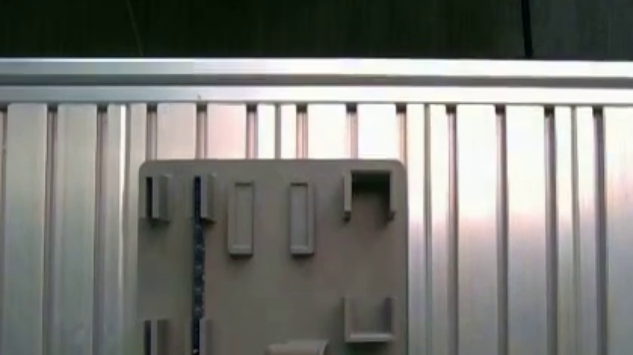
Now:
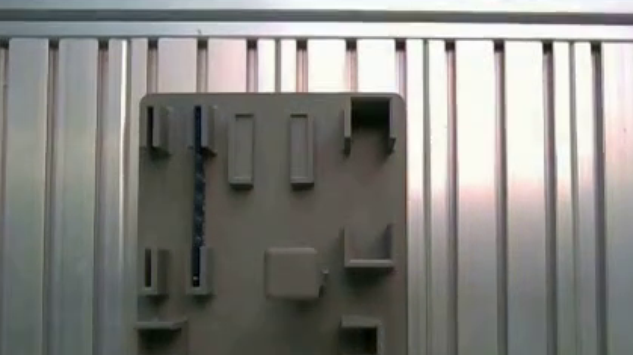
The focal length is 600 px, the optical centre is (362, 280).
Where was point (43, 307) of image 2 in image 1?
out of view
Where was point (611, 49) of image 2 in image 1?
[612, 113]
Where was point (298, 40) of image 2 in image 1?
[298, 104]
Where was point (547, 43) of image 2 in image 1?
[549, 107]
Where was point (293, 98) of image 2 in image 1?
[293, 166]
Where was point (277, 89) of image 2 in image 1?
[277, 155]
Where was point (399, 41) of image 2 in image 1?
[400, 105]
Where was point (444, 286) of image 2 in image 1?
[445, 353]
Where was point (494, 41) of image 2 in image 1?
[495, 105]
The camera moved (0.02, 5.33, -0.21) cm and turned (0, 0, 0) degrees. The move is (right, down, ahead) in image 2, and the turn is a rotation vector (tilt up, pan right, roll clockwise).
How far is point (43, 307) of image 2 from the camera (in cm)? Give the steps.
Match in image 1: out of view, so can't triangulate
Depth by eye ~ 46.5 cm
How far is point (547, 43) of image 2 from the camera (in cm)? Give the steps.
Match in image 1: (549, 107)
Lens distortion: small
Without the rotation = (549, 107) rotated by (0, 0, 0) degrees = (549, 107)
Parallax in y = 107 - 43 = 64 px
Pixels from centre = 107 - 280 = -173 px
Depth = (focal length * move down - pixels from centre * move ahead) / parallax = (600 * 5.33 - (-173) * (-0.21)) / 64 = (3198 - 36.33) / 64 = 3161.67 / 64 = 49.4 cm
